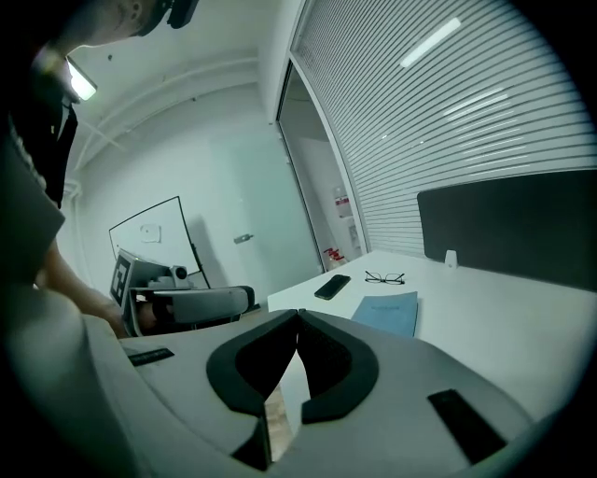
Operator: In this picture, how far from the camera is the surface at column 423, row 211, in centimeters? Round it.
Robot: 37cm
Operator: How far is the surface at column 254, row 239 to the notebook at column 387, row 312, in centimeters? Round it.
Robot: 144cm
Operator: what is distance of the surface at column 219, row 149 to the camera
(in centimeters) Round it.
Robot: 137cm
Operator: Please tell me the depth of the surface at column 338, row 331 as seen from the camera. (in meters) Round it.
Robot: 0.07m
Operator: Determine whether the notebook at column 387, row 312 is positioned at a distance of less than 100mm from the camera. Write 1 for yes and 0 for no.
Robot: 0
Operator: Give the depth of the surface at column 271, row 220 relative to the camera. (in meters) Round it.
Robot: 1.56m
